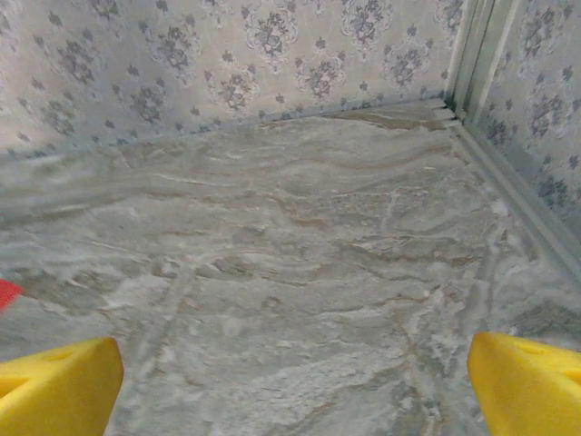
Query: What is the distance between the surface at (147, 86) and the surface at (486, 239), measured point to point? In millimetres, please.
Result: 415 mm or so.
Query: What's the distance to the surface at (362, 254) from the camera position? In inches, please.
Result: Looks like 12.3 in.
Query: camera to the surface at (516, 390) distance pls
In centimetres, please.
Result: Roughly 7.6 cm from the viewpoint.
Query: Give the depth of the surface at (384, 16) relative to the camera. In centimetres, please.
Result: 41.8 cm, roughly.
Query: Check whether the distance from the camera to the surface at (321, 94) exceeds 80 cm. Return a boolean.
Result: False
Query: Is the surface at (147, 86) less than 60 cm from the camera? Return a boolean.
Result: True
